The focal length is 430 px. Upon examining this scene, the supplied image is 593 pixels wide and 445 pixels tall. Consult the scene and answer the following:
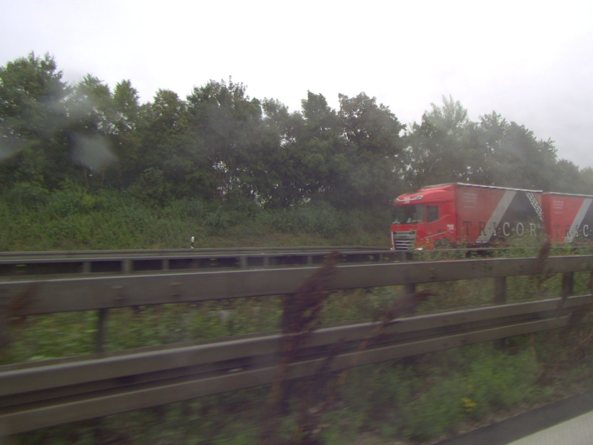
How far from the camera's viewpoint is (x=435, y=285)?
5.19 metres

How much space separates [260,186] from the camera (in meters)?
31.9

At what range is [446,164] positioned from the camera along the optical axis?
1644 inches

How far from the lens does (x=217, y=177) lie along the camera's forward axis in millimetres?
30712

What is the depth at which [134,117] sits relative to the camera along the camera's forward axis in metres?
28.8

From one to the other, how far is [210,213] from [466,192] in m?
15.3

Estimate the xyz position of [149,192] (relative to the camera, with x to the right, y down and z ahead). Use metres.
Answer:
(-10.37, -2.08, 30.68)

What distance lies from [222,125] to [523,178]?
3346cm

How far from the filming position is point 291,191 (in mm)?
34441

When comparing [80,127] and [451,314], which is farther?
[80,127]

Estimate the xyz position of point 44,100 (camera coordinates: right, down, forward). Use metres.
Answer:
(-15.19, -7.06, 26.33)

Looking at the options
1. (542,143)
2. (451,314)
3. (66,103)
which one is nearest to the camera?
(451,314)

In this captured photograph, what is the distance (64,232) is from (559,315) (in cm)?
2423

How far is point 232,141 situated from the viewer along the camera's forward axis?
98.7 feet

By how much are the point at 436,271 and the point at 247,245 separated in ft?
65.6

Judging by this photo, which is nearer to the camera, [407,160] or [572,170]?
[407,160]

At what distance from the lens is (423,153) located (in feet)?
142

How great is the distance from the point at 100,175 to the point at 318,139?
53.3 ft

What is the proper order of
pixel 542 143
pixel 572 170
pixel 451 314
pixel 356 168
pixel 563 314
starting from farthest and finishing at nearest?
pixel 572 170 > pixel 542 143 > pixel 356 168 > pixel 563 314 > pixel 451 314

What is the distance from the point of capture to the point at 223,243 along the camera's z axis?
88.2ft

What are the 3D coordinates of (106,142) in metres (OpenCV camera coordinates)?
(-12.88, -5.21, 29.41)

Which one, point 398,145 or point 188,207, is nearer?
point 188,207

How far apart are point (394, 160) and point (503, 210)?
1364 cm
